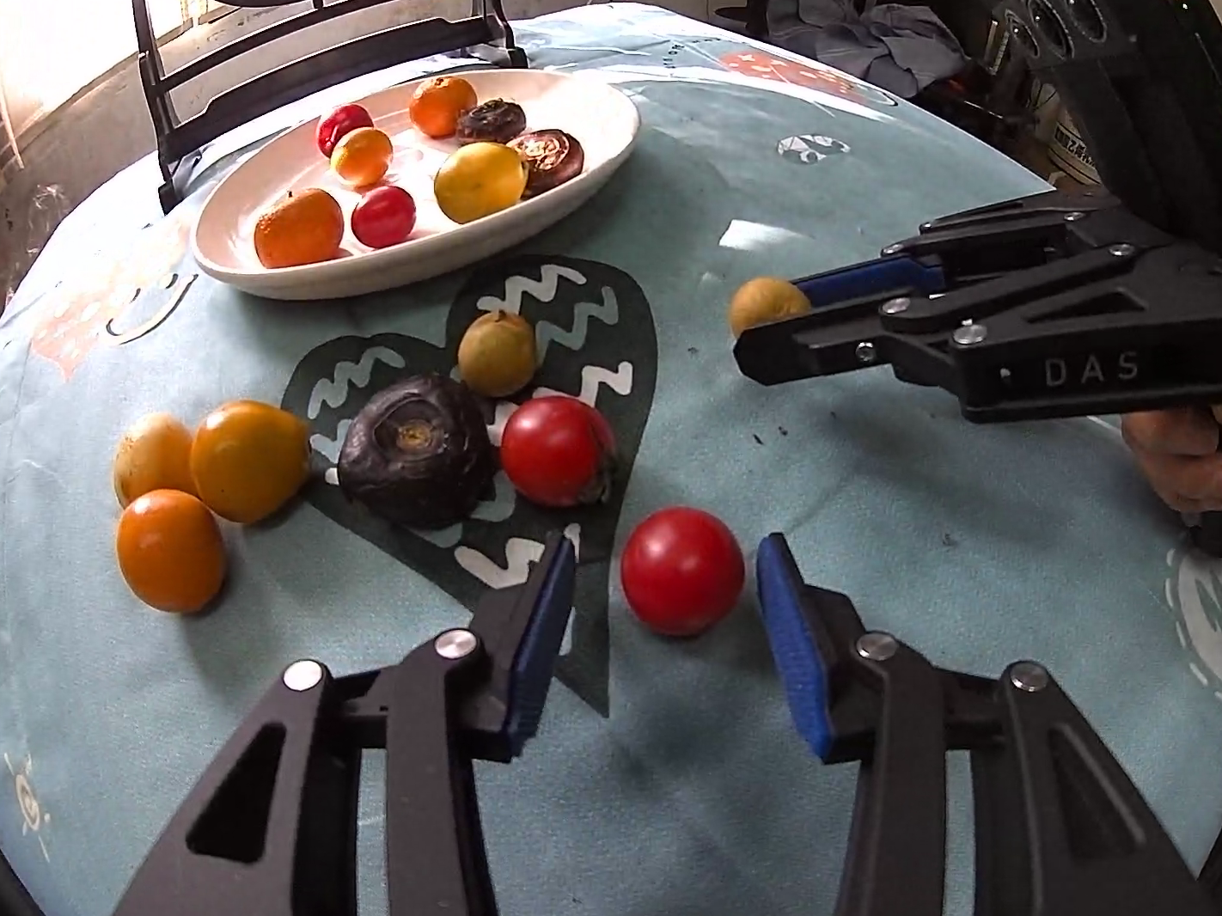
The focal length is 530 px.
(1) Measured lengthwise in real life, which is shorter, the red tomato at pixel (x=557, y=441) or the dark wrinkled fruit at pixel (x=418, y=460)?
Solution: the red tomato
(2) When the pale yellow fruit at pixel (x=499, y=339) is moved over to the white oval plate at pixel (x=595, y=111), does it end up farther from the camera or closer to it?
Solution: farther
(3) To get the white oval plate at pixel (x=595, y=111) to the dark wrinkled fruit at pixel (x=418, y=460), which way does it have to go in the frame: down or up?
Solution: down
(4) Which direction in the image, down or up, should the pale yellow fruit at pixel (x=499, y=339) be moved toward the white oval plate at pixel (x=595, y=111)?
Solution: up
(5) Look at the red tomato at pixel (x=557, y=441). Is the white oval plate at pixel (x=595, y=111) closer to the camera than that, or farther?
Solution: farther
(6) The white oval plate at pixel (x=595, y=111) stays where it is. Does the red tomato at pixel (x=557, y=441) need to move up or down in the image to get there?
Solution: up
